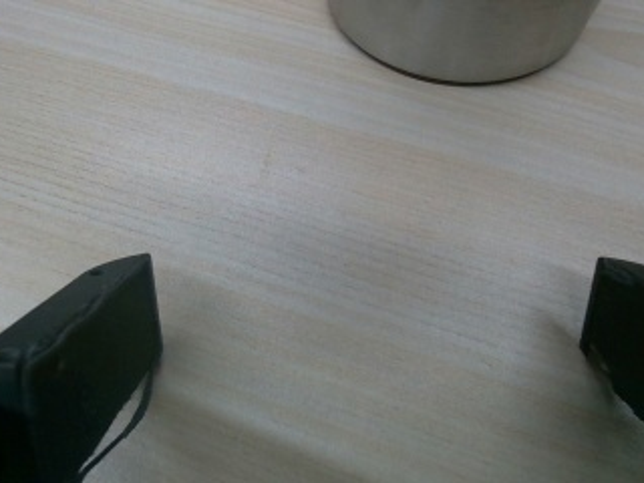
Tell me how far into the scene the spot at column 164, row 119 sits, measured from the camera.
0.131 m

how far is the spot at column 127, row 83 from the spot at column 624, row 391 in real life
0.152 m

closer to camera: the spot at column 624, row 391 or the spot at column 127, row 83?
the spot at column 624, row 391

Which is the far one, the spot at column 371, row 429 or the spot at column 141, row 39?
the spot at column 141, row 39

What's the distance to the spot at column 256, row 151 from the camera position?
0.126 m

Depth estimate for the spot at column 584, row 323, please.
0.095 m

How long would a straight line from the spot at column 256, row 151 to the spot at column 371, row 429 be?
0.079 m

